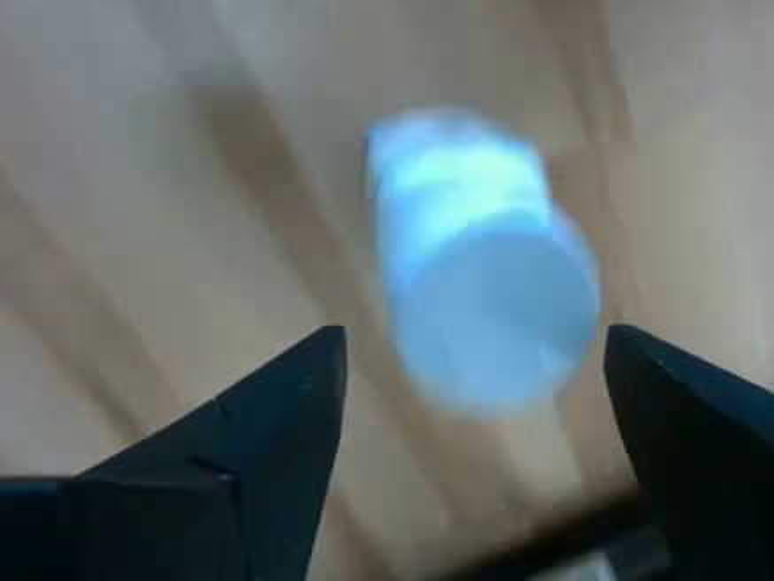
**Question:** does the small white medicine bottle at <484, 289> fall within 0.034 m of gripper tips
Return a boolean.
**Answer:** true

